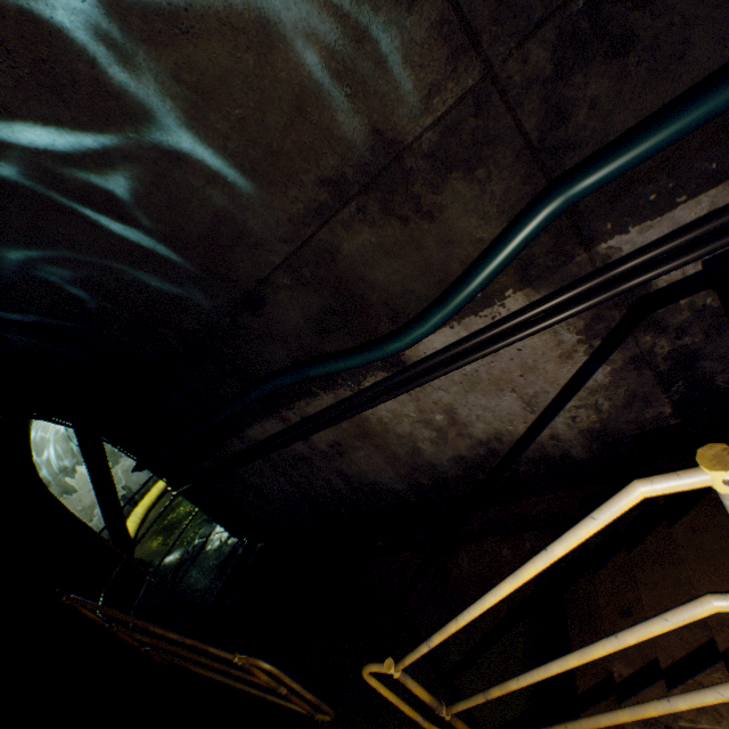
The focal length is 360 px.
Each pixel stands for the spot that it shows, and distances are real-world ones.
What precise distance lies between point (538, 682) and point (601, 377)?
1.97m

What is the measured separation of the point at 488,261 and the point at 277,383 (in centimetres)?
176

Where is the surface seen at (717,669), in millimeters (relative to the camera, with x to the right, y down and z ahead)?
(1466, 1267, 1516)

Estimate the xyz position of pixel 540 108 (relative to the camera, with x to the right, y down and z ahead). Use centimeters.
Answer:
(76, -111, 158)

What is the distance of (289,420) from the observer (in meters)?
3.29

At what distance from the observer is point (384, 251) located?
213 centimetres

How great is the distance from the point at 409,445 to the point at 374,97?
2372 mm

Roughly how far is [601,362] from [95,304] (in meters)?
3.41

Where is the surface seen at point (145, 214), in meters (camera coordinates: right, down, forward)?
(-1.23, -0.84, 2.05)

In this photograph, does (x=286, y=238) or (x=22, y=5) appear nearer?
(x=22, y=5)

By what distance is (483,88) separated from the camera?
156 centimetres

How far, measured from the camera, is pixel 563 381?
2322mm

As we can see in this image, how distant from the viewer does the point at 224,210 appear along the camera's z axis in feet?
6.74

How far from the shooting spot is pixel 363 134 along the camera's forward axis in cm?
174

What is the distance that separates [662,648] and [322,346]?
2421 mm

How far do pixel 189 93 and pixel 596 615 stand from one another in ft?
11.5

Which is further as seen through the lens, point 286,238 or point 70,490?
point 70,490

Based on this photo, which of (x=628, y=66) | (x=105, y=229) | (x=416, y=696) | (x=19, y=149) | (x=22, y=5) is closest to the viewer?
(x=22, y=5)

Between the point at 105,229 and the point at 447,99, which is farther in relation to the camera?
the point at 105,229

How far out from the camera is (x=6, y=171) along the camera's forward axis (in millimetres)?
1714

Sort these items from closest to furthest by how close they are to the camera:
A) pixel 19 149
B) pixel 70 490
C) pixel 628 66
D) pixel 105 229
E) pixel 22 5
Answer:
pixel 22 5
pixel 628 66
pixel 19 149
pixel 105 229
pixel 70 490

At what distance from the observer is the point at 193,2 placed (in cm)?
133

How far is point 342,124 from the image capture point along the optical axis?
5.61 ft
